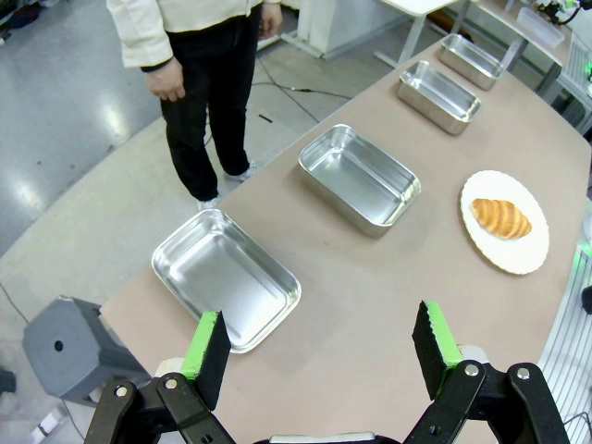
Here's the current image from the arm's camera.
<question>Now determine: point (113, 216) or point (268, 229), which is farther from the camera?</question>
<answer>point (113, 216)</answer>
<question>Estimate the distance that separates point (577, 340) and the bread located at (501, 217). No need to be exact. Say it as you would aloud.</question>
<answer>thirty-four centimetres</answer>
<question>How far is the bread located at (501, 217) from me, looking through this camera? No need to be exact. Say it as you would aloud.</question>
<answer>fifty-four centimetres</answer>
